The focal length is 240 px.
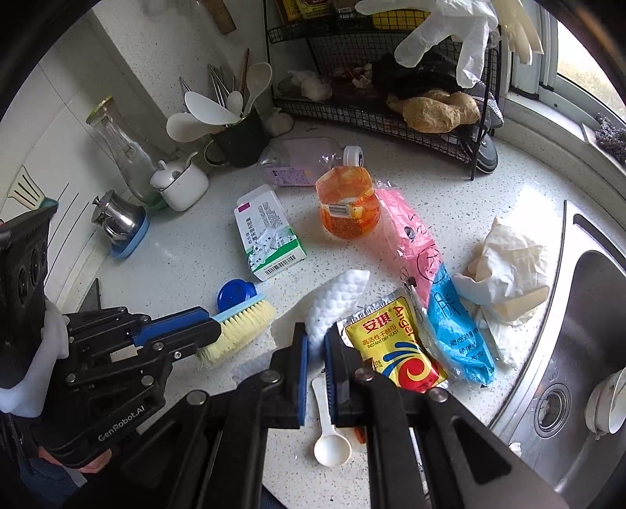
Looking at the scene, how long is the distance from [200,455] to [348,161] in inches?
11.09

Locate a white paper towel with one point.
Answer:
(336, 297)

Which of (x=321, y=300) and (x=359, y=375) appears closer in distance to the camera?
(x=359, y=375)

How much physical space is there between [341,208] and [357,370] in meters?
0.16

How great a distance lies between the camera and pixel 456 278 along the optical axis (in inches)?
7.11

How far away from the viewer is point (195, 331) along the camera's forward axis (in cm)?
13.0

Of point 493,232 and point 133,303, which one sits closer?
point 493,232

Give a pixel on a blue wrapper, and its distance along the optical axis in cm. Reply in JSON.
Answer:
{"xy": [457, 333], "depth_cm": 16.0}

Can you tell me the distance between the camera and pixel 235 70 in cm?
30.3

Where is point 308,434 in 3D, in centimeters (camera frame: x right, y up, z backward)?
(-0.5, -14.2, -16.8)

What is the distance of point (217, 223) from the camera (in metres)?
0.33

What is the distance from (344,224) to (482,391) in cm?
19.7

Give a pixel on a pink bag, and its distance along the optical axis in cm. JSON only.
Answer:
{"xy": [407, 235], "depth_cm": 20.3}

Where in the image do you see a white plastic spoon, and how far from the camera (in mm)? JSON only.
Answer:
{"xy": [328, 431], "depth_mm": 160}

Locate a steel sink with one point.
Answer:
[579, 336]

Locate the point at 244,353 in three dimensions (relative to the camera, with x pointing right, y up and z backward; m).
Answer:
(-0.069, -0.086, -0.221)

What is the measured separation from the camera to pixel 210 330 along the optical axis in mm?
139

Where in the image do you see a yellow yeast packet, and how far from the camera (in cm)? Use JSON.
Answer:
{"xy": [394, 344], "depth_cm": 17.9}

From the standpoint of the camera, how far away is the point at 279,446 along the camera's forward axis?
0.17m

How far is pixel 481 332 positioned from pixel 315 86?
0.40 metres

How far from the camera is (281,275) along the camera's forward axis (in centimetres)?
25.2

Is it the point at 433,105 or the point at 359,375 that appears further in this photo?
the point at 433,105

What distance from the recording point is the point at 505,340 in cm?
14.6
